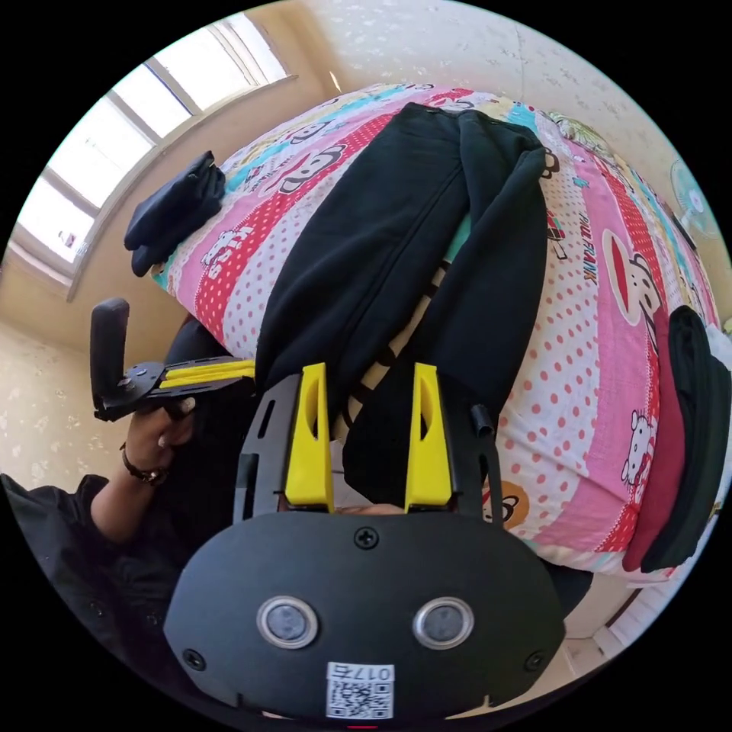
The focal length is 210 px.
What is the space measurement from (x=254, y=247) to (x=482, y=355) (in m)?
0.296

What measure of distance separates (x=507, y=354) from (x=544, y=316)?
0.074 m

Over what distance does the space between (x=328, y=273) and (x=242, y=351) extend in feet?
0.430

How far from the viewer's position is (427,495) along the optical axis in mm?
59

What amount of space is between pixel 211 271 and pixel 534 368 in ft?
1.355

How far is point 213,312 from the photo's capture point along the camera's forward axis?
0.783 feet

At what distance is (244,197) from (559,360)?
22.43 inches

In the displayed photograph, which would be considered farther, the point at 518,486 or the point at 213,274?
the point at 213,274

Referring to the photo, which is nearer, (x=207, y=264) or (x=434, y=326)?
(x=434, y=326)

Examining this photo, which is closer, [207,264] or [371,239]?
[371,239]

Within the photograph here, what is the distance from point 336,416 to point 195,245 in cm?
45.0

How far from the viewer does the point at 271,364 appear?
0.178m

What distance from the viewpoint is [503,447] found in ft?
0.442

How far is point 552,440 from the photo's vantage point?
12.3 centimetres

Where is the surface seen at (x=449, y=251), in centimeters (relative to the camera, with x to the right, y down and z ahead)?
(8.1, -12.0, 18.0)

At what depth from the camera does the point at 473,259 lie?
145 mm

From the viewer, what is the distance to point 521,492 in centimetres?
12.5

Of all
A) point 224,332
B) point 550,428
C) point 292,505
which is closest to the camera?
point 292,505

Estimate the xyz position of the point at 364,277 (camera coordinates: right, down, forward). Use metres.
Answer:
(-0.003, -0.079, 0.167)

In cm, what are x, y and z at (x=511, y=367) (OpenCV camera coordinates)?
(10.3, -0.5, 13.3)

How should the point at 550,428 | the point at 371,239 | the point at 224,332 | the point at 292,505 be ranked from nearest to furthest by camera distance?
the point at 292,505, the point at 550,428, the point at 371,239, the point at 224,332

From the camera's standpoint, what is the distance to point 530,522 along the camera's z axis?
12.1 centimetres

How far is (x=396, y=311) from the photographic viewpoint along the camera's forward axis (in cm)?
15.9
